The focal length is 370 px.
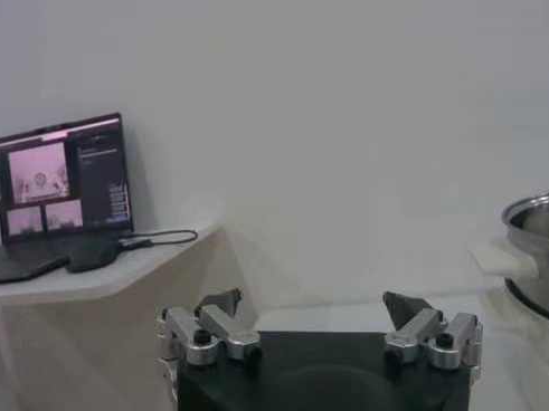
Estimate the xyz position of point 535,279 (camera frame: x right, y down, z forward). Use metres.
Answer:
(0.239, 0.068, 0.318)

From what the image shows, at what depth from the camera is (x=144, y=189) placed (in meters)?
0.825

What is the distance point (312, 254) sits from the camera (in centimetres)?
74.6

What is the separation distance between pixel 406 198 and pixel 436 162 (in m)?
0.085

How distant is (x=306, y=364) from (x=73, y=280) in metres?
0.472

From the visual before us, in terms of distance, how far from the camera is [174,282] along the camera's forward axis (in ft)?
2.763

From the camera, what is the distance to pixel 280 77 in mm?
709

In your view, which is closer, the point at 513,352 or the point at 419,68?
the point at 513,352

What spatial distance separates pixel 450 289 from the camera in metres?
0.680

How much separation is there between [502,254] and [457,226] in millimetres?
338

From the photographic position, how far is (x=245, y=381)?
13.6 cm

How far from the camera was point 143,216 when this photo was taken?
32.88 inches

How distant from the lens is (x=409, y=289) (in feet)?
2.302

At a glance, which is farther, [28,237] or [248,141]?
[28,237]

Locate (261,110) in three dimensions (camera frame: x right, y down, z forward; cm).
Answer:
(-2.5, -18.8, 72.9)

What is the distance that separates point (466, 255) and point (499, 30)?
39.7 centimetres

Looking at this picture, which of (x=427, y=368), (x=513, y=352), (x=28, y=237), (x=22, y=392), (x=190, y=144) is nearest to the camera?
(x=427, y=368)

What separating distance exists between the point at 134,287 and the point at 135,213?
17.5 centimetres

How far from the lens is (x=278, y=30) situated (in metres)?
0.697

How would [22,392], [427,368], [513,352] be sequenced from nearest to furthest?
[427,368]
[513,352]
[22,392]

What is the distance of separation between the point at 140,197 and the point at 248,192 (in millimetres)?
253

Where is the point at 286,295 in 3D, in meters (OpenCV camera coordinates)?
(0.027, 0.189, 0.775)
